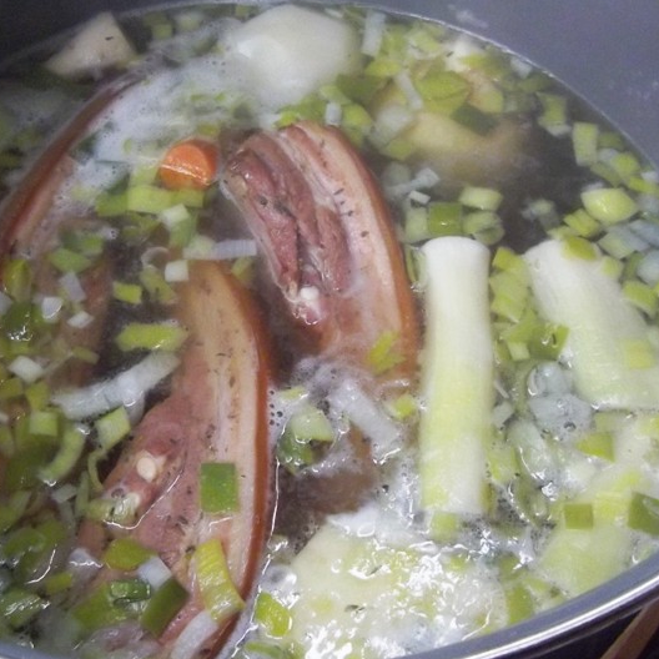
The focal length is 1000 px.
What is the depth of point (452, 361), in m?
0.303
